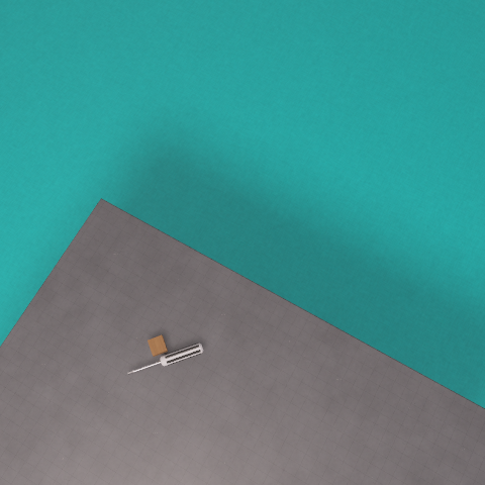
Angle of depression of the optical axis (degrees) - 73 degrees
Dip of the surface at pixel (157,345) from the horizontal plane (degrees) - 0 degrees
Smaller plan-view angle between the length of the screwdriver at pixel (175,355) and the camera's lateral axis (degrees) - 20 degrees
